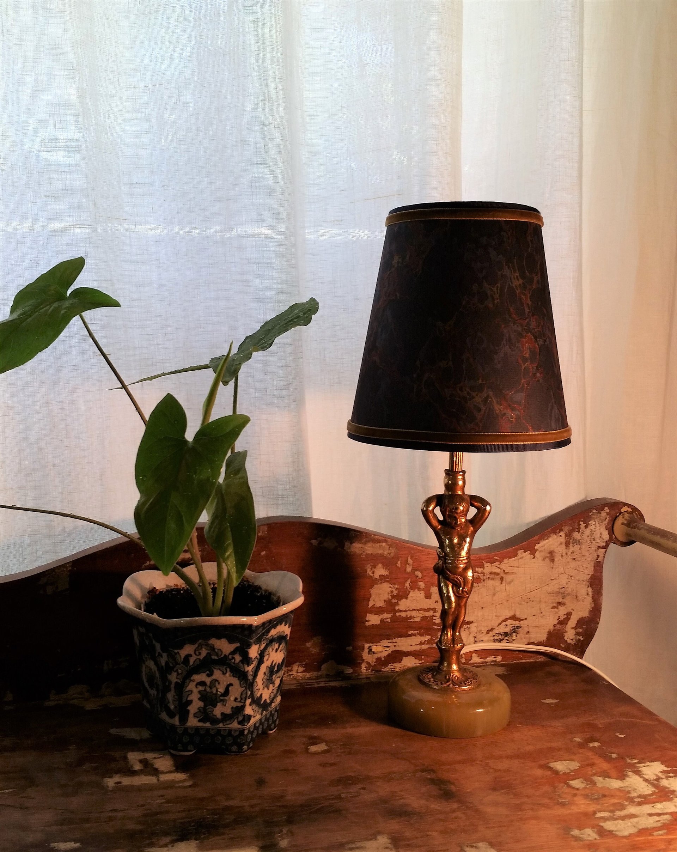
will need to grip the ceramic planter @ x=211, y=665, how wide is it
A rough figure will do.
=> Just about 13 centimetres.
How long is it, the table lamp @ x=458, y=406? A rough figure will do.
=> About 37 centimetres.
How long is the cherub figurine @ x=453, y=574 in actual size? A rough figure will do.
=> I'd guess 16 centimetres.
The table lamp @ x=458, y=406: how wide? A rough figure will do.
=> Probably around 15 centimetres.
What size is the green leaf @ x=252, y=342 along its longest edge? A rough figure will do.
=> 15 centimetres end to end.
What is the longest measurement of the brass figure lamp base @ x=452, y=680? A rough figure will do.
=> I'd say 22 centimetres.
